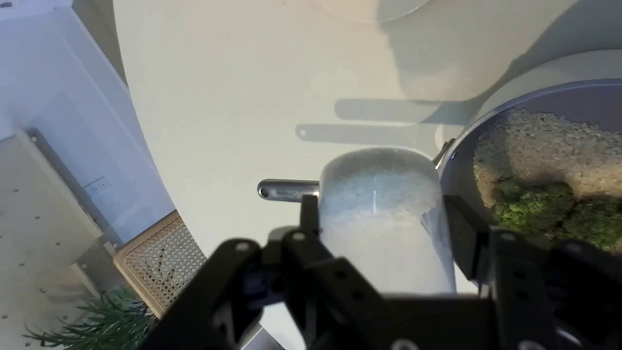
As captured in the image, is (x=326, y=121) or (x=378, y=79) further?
(x=326, y=121)

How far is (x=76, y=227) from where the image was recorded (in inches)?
71.85

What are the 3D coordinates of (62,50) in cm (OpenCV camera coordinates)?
(-141.1, -70.3, 200.7)

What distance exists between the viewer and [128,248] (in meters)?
1.04

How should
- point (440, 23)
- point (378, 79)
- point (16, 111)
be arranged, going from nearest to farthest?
point (440, 23) < point (378, 79) < point (16, 111)

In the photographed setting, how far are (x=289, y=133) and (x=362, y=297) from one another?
440 mm

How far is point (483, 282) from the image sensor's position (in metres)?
0.12

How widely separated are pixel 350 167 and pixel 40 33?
2470mm

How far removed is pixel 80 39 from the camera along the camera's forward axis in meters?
2.09

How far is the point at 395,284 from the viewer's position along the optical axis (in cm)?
15.2

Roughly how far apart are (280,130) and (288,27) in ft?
0.48

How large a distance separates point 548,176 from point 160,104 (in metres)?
0.62

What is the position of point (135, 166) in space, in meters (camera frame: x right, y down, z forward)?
(-1.041, -0.055, 2.085)

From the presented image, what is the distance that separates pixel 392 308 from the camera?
0.08 m

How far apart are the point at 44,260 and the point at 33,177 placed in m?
0.41

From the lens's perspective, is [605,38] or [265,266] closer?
[265,266]

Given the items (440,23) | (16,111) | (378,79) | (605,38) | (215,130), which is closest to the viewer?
(605,38)

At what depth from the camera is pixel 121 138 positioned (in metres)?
2.08

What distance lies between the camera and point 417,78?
37.2 cm

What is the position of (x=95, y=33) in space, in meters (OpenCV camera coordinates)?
(-1.258, -0.817, 2.052)

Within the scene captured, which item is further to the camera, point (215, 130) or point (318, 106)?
point (215, 130)

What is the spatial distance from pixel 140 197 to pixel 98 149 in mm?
341

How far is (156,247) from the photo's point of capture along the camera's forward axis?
3.553 feet
